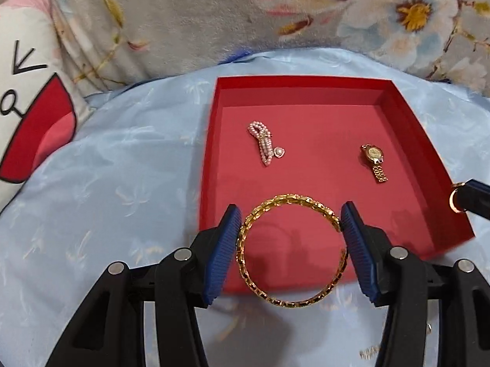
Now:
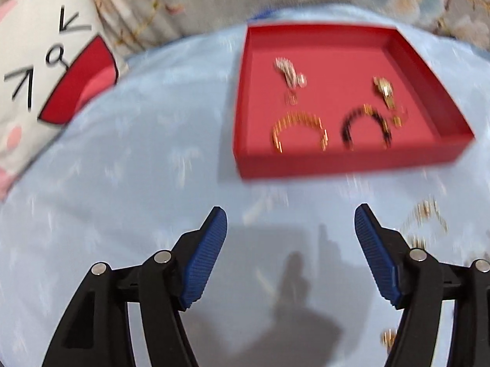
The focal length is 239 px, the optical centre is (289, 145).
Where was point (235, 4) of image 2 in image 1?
[206, 42]
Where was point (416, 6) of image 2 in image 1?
[413, 48]
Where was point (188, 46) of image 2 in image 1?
[153, 91]
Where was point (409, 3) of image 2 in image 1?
[406, 45]
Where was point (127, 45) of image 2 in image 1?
[89, 80]
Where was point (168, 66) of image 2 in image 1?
[127, 122]
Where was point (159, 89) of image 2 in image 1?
[117, 152]
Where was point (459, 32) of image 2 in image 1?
[455, 74]
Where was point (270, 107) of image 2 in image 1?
[241, 195]
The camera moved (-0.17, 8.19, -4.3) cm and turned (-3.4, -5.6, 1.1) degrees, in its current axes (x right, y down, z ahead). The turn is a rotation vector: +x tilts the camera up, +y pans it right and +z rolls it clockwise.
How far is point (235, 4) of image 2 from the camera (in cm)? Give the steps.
In image 1: (206, 42)
Lens distortion: too large to triangulate
Depth by eye ≈ 38.3 cm
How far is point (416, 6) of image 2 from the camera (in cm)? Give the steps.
In image 1: (413, 48)
Lens distortion: too large to triangulate
Depth by eye ≈ 37.4 cm
